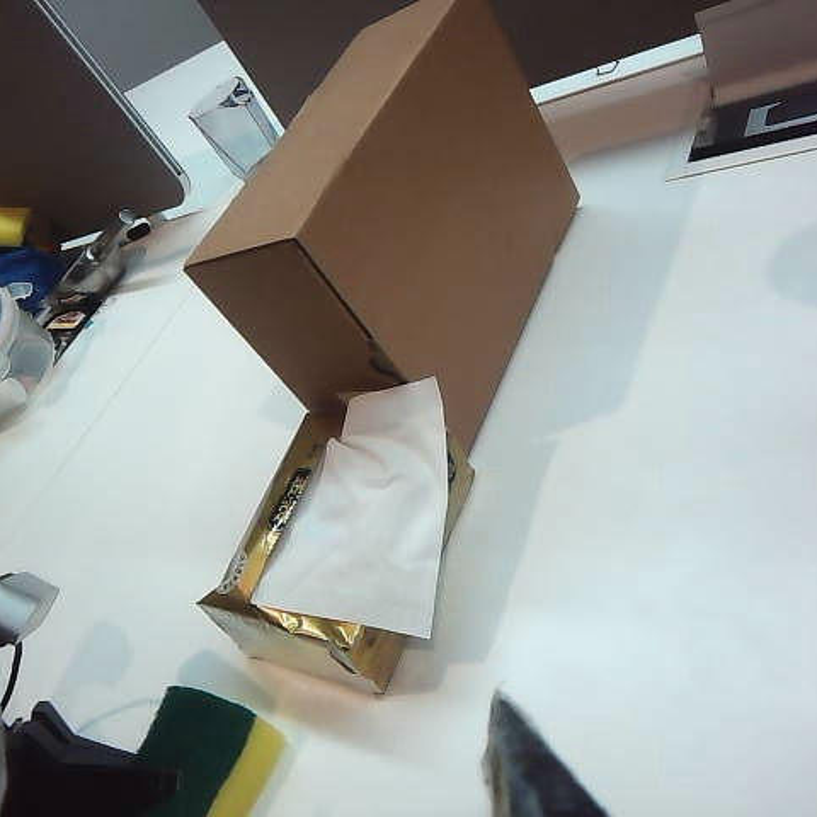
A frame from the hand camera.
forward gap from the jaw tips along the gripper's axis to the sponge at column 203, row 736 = 0.18m.
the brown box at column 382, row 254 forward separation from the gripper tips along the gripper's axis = 0.31m.
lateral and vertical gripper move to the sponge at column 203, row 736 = 0.05m left, 0.26m down.
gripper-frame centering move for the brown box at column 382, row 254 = 0.03m right, 0.06m down.
